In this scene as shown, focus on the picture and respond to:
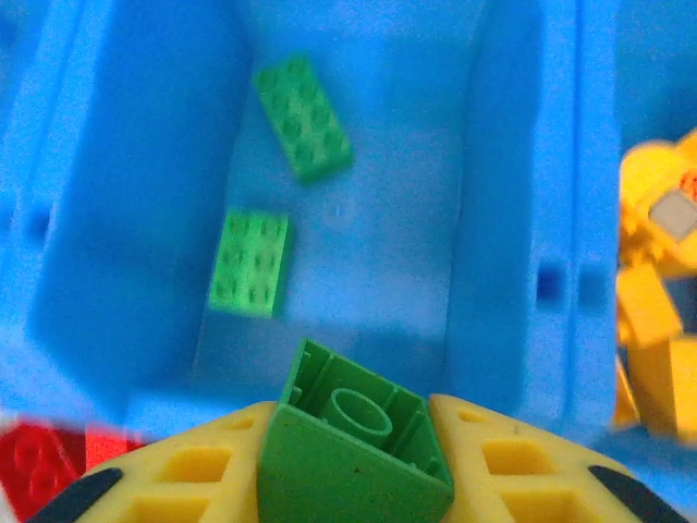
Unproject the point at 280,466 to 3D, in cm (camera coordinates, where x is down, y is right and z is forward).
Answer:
(3.2, -1.1, 6.6)

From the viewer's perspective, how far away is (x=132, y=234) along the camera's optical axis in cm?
15.9

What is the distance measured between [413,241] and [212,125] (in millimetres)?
117

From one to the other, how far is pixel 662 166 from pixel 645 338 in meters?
0.079

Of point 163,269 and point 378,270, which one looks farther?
point 378,270

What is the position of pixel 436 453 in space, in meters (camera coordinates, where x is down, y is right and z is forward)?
(0.031, 0.014, 0.068)

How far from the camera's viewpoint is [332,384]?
0.093 metres

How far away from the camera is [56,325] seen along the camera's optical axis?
125 millimetres

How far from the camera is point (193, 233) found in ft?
0.673

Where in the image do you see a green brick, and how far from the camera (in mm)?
(354, 463), 66 mm

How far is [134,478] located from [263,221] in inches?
6.18

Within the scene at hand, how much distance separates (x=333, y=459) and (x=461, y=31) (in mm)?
235

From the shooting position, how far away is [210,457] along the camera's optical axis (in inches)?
2.76

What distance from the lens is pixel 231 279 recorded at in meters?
0.206

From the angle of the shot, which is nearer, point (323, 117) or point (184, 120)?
point (184, 120)

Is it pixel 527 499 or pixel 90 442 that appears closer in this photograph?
pixel 527 499

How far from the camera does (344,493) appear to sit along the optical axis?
0.067 meters

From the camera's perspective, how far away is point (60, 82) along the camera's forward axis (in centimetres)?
12.9
